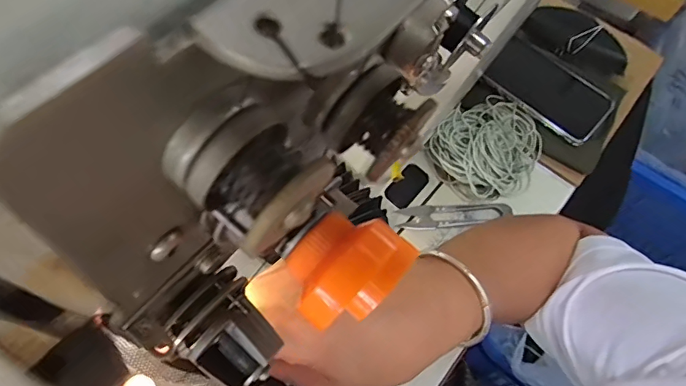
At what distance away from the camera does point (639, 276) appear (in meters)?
0.326

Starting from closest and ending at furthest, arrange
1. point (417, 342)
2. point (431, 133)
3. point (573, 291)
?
point (417, 342) → point (573, 291) → point (431, 133)

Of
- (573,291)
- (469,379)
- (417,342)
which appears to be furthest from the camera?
(469,379)

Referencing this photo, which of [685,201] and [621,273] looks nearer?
[621,273]

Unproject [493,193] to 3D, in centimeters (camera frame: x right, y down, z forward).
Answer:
(15.7, 0.0, 51.4)

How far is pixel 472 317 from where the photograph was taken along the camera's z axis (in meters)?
0.281

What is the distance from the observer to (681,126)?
855mm

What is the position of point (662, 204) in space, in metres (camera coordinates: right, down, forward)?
(0.508, 0.018, 0.801)

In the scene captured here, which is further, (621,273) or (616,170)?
(616,170)

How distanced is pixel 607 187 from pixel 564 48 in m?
0.322

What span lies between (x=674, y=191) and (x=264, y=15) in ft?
2.924

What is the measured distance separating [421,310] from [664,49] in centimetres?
99.2

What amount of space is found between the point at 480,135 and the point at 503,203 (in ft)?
0.243

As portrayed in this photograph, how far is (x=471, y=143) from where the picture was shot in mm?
504

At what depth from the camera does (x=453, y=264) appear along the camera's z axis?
0.986ft

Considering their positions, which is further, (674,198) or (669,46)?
(669,46)

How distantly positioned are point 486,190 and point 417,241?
92 millimetres

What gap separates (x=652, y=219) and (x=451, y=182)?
504mm

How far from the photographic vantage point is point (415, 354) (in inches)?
9.56

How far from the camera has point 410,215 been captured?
498 millimetres

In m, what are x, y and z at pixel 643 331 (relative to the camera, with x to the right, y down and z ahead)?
(0.174, 0.080, 0.290)

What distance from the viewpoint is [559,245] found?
1.260ft

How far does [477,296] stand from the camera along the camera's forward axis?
0.953ft
